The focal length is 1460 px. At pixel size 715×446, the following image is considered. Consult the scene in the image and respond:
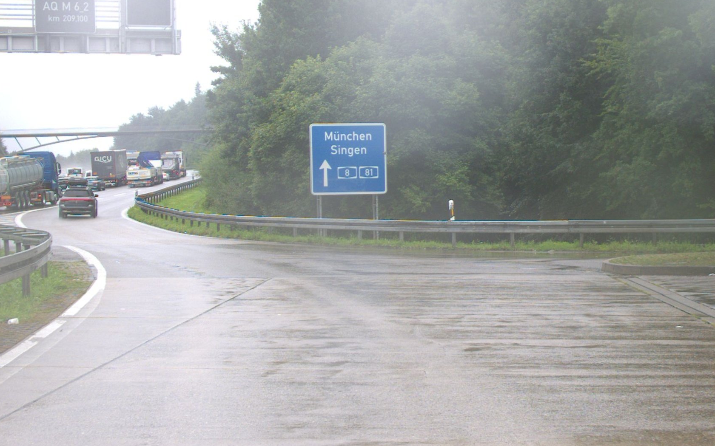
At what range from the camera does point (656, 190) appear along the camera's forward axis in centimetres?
5528

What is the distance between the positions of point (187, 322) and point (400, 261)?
31.4 metres

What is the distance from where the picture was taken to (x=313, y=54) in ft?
196

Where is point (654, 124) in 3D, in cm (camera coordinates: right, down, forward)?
(1065, -352, 5207)

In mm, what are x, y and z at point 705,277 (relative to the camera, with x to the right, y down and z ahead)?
(5847, 901, 24411)

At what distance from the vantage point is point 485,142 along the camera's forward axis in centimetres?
5173

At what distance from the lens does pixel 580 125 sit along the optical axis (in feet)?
196

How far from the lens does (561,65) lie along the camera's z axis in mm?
60407

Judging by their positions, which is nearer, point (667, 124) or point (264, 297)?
point (264, 297)

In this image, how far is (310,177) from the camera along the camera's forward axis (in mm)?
52831

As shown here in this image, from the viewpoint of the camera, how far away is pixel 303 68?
59898mm

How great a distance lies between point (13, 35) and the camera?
43020 mm

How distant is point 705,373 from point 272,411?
397cm

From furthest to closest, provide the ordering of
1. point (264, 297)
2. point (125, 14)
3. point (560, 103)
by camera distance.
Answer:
point (560, 103) → point (125, 14) → point (264, 297)

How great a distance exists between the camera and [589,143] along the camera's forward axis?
189 feet

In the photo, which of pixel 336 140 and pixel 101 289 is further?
pixel 336 140

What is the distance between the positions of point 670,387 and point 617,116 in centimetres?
4675

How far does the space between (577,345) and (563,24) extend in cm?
5308

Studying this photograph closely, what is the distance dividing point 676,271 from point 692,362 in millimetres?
13177

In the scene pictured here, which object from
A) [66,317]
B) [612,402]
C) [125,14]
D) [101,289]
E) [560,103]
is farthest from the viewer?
[560,103]

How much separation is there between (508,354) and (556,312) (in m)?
4.70

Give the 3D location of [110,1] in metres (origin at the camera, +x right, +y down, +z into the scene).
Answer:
(-7.36, -6.57, 43.44)
